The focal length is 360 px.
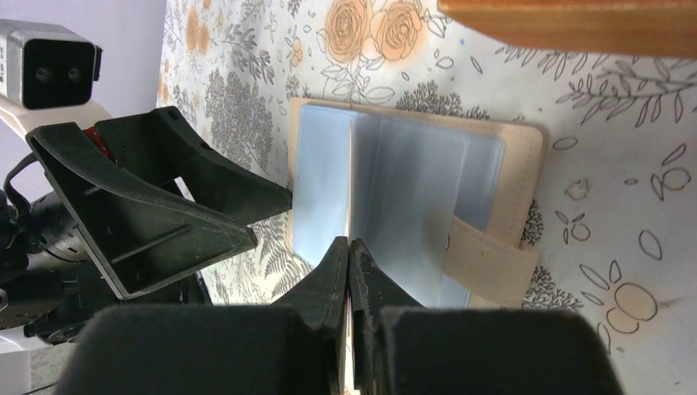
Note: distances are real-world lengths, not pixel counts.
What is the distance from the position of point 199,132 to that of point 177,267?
9.35 inches

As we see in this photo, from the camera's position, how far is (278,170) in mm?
266

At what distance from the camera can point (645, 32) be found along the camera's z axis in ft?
0.253

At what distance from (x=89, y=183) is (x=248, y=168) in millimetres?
127

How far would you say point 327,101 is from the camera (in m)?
0.213

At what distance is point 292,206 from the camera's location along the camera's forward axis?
23.7 cm

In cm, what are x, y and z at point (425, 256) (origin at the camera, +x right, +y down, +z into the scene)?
(3.2, 2.4, 15.6)

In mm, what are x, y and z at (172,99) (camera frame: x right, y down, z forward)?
(-240, -136, 472)

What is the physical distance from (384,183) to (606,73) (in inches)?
3.73

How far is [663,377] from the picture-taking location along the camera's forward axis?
4.01 inches

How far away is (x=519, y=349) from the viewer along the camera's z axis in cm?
3.1

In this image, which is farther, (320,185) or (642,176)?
(320,185)

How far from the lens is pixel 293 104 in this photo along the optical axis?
0.243 metres

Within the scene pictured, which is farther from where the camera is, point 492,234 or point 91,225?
point 91,225

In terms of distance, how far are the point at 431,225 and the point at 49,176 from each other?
7.79 inches

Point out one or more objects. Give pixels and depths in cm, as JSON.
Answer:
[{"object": "open card holder", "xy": [520, 164], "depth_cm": 12.6}]

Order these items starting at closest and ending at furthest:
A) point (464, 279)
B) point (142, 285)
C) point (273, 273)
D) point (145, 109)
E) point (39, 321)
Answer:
point (464, 279) < point (142, 285) < point (273, 273) < point (39, 321) < point (145, 109)

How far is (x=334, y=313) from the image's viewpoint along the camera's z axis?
0.073 meters
